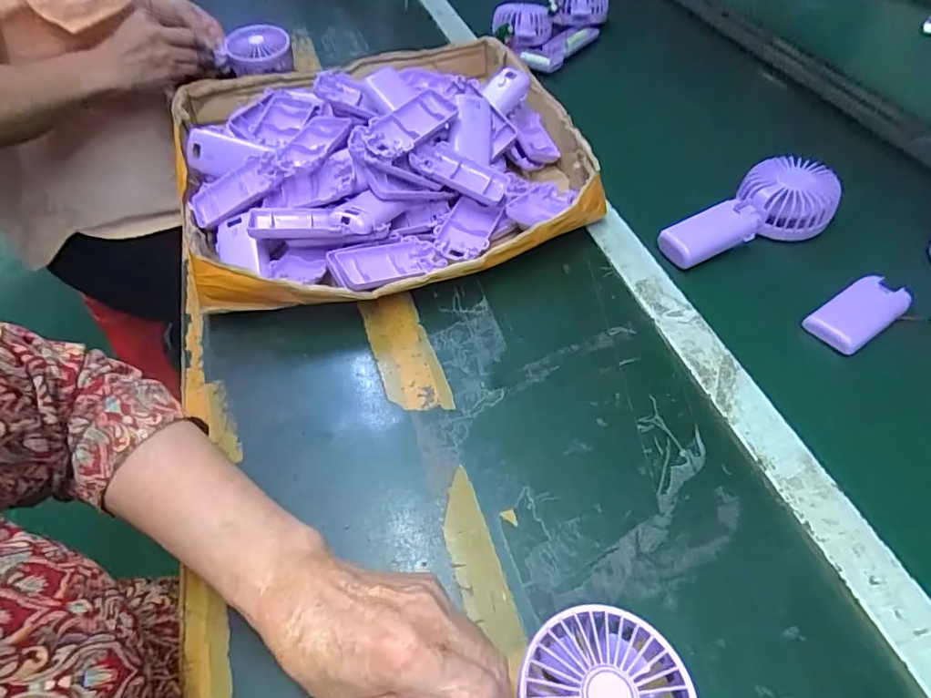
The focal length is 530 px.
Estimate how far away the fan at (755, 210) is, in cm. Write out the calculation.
Opposite edges: (658, 236), (842, 189)
Physical span ≈ 18.2 cm
Span in pixels = √((842 - 658)² + (236 - 189)²) = 190 px
Depth = focal length · physical span / span in pixels = 530 · 18.2 / 190 = 50.8 cm
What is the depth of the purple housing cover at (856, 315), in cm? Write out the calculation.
Opposite edges: (830, 346), (904, 287)
Physical span ≈ 8.1 cm
Span in pixels = √((904 - 830)² + (346 - 287)²) = 95 px
Depth = focal length · physical span / span in pixels = 530 · 8.1 / 95 = 45.2 cm
